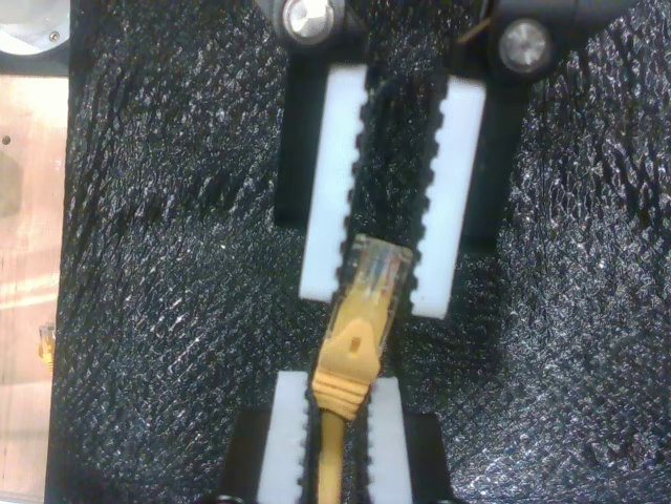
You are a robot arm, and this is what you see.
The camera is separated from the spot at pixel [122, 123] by 0.421 metres.
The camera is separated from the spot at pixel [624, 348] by 0.373 metres.
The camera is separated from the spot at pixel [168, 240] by 0.419 metres.
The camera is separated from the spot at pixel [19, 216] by 0.538 metres.
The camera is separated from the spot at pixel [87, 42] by 0.425 metres.
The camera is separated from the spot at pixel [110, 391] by 0.426 metres.
